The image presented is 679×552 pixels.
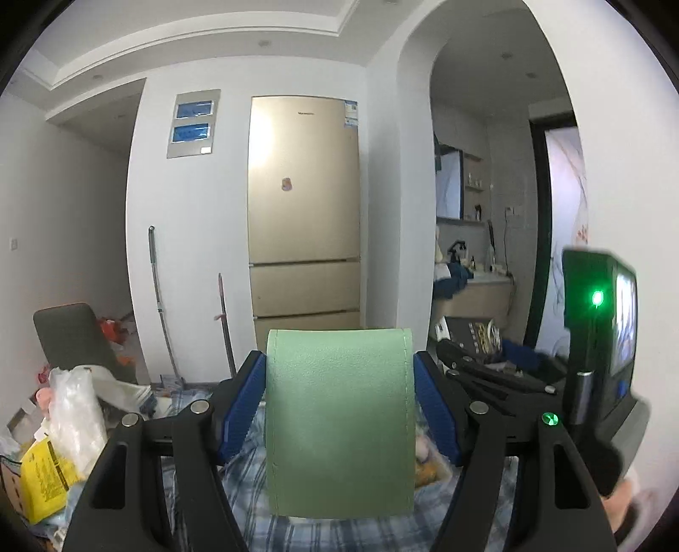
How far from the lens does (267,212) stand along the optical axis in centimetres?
108.4

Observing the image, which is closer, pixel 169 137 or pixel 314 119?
pixel 314 119

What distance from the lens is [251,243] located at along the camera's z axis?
109.3cm

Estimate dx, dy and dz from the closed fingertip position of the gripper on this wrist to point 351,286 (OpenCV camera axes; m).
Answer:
(0.055, -0.035, 1.129)

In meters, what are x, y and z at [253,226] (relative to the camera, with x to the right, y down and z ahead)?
(-0.376, -0.261, 1.081)

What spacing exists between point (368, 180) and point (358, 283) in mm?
841

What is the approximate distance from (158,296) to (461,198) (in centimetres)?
239.8

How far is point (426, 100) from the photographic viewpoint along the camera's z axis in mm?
1227

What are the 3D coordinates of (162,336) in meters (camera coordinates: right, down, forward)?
(-1.237, 0.352, 1.492)

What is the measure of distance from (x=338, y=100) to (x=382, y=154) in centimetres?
50.0

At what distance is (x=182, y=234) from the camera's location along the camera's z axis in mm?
1418

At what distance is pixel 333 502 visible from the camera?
9.1cm

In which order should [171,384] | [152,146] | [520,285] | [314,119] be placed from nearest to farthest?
[314,119] < [152,146] < [171,384] < [520,285]

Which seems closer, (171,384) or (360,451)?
(360,451)

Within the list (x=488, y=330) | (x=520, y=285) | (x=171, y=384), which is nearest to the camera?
(x=488, y=330)

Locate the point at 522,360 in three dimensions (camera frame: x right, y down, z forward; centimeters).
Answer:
(15.8, 6.4, 17.8)

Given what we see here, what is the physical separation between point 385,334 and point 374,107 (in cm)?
183.6

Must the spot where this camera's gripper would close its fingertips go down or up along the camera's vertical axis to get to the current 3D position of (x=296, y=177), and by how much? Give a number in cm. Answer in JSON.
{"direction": "up", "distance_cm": 52.0}

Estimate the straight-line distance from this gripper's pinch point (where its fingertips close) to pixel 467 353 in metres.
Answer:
0.120

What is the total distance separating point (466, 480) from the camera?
47 millimetres

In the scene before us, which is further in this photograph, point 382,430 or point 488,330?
point 488,330

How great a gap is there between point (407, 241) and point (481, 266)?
1044 mm

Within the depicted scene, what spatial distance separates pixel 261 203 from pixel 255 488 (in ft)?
3.432

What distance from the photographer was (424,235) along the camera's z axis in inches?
55.28

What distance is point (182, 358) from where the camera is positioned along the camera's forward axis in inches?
61.53

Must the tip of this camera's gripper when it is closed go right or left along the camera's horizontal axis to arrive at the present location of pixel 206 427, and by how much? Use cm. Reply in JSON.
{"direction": "left", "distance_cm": 4.3}

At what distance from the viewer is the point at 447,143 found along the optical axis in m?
1.767
